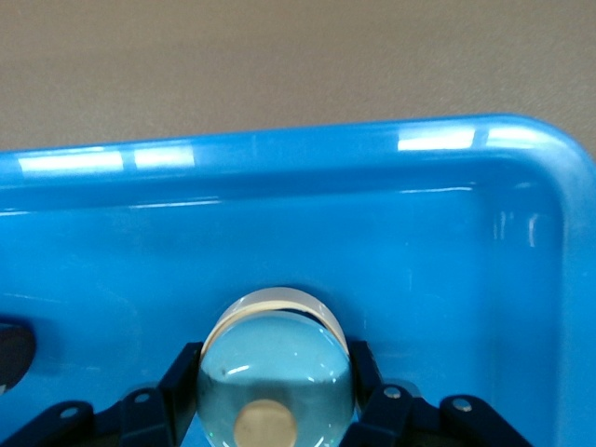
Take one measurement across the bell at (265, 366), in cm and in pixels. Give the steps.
Actual size ≈ 5.4 cm
Endpoints: (199, 366), (351, 366)
Size in pixels = 351 − 199 = 152 px
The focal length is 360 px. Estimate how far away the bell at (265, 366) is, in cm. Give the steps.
Depth = focal length × actual size / size in pixels = 360 × 5.4 / 152 = 12.8 cm
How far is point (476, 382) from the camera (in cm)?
15.4
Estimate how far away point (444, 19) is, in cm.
14.0
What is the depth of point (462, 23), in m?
0.139
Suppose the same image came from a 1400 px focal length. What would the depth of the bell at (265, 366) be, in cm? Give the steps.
Depth = focal length × actual size / size in pixels = 1400 × 5.4 / 152 = 49.7 cm
